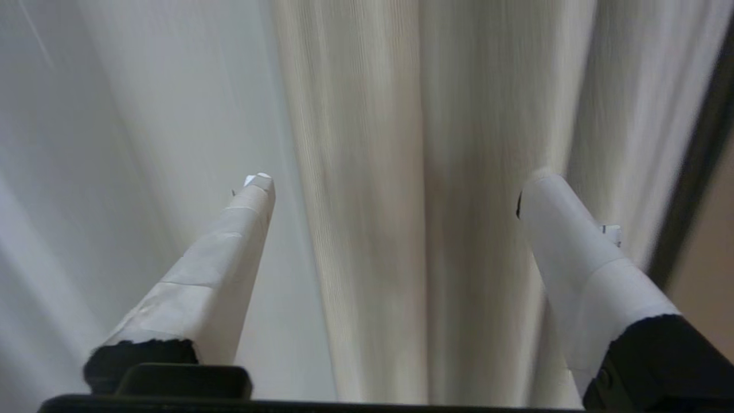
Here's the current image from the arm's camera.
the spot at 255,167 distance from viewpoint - 300 millimetres.
